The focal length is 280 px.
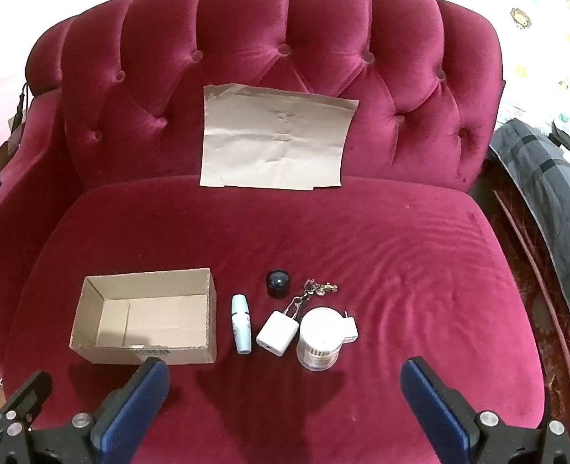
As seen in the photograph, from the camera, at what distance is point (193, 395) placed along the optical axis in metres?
0.317

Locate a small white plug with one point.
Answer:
(349, 325)

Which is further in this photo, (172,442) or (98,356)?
(98,356)

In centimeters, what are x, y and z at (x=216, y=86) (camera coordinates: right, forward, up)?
(-13.0, 48.0, 28.5)

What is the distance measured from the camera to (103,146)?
58.3 centimetres

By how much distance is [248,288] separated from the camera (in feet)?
1.424

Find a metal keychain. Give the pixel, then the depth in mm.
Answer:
[315, 287], 429 mm

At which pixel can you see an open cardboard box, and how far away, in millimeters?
[146,317], 387 millimeters

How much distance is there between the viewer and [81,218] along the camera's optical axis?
1.781ft

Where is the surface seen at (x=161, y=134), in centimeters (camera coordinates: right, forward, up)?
(-28.3, 58.4, 23.6)

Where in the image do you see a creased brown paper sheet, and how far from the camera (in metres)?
(276, 136), 0.584 metres

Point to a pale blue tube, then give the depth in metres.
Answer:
[241, 323], 0.373 metres

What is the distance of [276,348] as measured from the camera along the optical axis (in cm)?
34.8

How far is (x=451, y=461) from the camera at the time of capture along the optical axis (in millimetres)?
53

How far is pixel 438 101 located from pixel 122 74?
2.351 ft

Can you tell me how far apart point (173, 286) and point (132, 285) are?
68 millimetres

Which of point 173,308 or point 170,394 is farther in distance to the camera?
point 173,308

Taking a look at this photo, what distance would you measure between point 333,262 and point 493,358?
34.2cm

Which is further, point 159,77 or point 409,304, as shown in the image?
point 159,77

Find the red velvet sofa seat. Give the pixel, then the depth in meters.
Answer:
[406, 253], 0.488 meters

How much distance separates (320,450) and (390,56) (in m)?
0.723

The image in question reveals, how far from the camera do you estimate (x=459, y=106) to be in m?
0.527

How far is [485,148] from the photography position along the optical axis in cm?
59.0
